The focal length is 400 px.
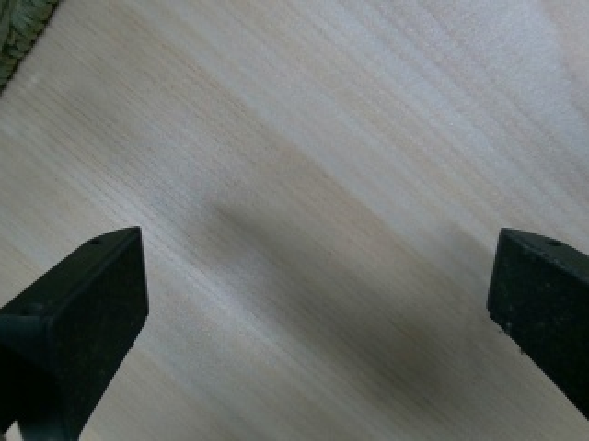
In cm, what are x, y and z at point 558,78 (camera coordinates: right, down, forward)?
(6.7, -3.6, 10.3)

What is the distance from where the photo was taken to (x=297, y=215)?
0.382ft

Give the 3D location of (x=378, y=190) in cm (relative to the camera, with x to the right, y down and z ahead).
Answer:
(2.3, -0.8, 11.3)

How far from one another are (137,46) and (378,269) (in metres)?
0.094

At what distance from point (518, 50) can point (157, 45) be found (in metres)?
0.096

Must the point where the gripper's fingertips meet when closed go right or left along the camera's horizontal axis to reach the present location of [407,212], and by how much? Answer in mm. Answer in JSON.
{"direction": "right", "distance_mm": 26}

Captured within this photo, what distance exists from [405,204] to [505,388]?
64 millimetres

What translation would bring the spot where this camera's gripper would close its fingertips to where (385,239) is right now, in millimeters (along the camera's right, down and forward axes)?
(20, -1, 3)

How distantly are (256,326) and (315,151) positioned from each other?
0.056m

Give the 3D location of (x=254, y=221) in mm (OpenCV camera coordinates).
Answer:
(-12, 0, 118)

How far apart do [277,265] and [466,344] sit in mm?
61

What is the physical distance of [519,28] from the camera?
0.102 meters

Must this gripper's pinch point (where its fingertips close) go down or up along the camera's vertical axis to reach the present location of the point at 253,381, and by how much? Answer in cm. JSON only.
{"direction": "down", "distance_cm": 4.5}

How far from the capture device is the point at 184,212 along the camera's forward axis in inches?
4.71

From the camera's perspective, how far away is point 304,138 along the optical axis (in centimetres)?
11.2

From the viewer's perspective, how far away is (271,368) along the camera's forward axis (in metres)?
0.127

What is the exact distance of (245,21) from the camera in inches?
4.24

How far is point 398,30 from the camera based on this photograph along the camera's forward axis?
0.105 metres

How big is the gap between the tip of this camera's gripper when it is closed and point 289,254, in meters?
0.010

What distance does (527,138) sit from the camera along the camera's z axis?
0.106 m

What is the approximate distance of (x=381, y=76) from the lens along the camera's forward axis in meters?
0.107

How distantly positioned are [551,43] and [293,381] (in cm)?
11.8
